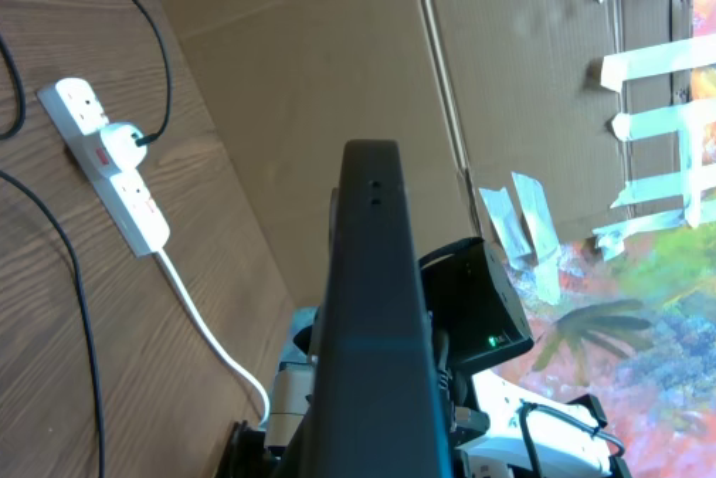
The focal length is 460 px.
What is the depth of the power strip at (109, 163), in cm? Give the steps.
True span ~ 6.4 cm
Opposite edges: (88, 177), (138, 146)
Span in pixels = sqrt((138 - 88)**2 + (177 - 146)**2) = 59 px
Depth = focal length * true span / span in pixels = 460 * 6.4 / 59 = 49.9 cm
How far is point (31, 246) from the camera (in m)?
0.418
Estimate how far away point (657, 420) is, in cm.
121.1
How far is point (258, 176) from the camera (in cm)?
92.9
